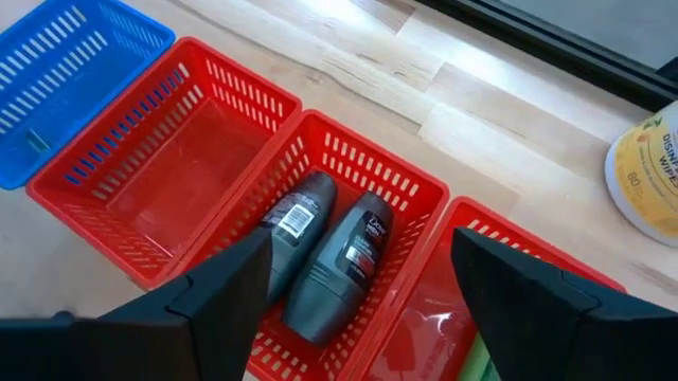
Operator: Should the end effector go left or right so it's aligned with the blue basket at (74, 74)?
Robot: Left
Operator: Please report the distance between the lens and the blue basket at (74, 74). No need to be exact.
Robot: 30 cm
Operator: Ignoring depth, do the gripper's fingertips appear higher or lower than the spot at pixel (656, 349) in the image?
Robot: Higher
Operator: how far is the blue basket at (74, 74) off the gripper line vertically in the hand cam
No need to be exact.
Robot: 5 cm up
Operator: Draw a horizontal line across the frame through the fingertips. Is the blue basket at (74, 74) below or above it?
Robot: Above
